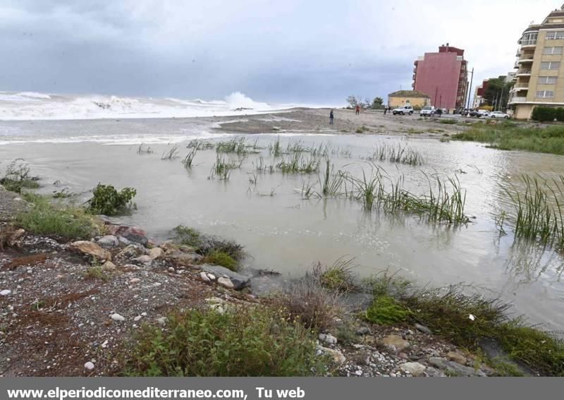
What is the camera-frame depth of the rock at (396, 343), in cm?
397.7
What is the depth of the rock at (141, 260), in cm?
507.8
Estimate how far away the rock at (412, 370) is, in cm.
332.8
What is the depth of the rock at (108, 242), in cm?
553.9
